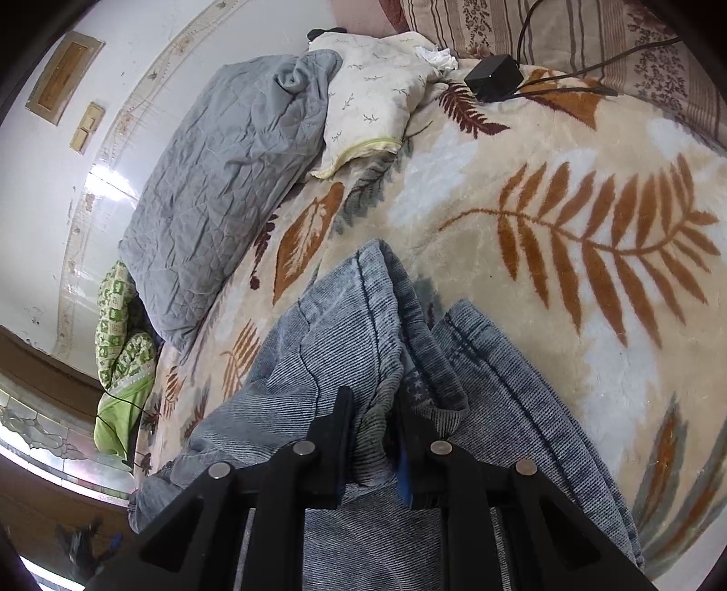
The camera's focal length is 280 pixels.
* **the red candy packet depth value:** can't see any red candy packet
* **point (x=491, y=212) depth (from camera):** 15.8 centimeters
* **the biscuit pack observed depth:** biscuit pack not visible
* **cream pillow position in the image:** (x=373, y=91)
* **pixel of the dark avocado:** not in the image
